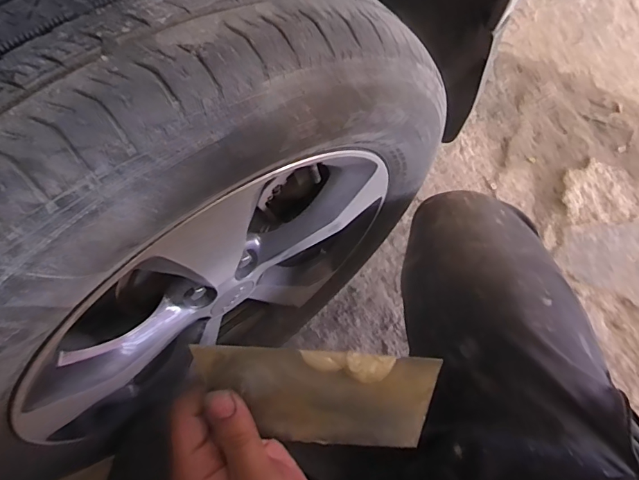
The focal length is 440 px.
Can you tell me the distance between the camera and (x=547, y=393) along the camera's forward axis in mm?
490

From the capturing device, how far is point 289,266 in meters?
0.67

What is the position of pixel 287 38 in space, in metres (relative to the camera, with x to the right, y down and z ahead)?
(-0.020, -0.126, 0.277)

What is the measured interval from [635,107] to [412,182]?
0.91 meters

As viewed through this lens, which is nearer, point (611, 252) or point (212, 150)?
point (212, 150)

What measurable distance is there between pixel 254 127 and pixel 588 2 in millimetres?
1408

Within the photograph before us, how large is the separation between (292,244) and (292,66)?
0.955 feet

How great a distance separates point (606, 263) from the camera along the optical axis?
964 millimetres

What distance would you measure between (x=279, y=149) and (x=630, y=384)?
3.034ft

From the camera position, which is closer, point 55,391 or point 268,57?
point 268,57

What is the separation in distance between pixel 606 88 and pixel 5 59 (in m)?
1.35

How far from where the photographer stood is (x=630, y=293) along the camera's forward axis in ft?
3.07

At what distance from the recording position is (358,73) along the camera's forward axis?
320 millimetres

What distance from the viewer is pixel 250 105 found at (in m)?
0.27

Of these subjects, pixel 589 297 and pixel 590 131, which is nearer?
pixel 589 297

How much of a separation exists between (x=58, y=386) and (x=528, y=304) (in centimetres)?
50.4

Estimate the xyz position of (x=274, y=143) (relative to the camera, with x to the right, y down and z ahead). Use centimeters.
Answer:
(-3.1, -6.5, 29.8)

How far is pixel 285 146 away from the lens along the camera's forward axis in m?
0.31

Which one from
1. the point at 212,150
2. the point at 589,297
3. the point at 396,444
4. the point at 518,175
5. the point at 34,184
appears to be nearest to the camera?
the point at 34,184

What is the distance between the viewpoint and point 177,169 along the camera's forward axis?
0.842ft

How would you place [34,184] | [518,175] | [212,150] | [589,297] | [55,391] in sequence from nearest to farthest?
1. [34,184]
2. [212,150]
3. [55,391]
4. [589,297]
5. [518,175]

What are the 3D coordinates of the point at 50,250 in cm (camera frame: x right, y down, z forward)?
(-14.6, 0.5, 24.0)

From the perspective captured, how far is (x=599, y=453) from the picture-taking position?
1.591ft
